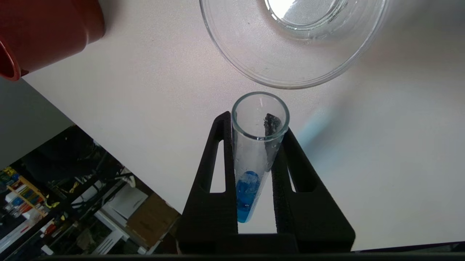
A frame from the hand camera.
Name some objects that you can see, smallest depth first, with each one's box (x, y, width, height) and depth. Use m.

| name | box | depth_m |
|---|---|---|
| clear glass bowl | [200, 0, 188, 89] | 0.157 |
| red cup | [0, 0, 105, 81] | 0.183 |
| brown cardboard box | [126, 193, 54, 55] | 2.331 |

